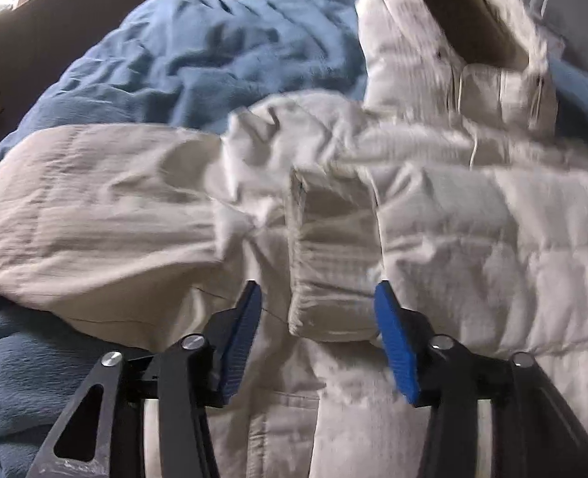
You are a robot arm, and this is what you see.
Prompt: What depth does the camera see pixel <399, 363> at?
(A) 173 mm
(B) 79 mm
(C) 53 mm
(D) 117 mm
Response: (B)

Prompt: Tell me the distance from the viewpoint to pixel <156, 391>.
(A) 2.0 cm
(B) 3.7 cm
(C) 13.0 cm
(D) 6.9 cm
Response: (D)

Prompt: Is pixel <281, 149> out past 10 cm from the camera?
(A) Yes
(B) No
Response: (A)

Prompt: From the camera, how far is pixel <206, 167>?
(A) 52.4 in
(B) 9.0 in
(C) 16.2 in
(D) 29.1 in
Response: (B)

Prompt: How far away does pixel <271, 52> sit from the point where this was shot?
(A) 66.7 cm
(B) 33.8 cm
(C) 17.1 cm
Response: (B)

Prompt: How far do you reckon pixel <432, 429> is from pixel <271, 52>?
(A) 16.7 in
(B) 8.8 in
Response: (A)

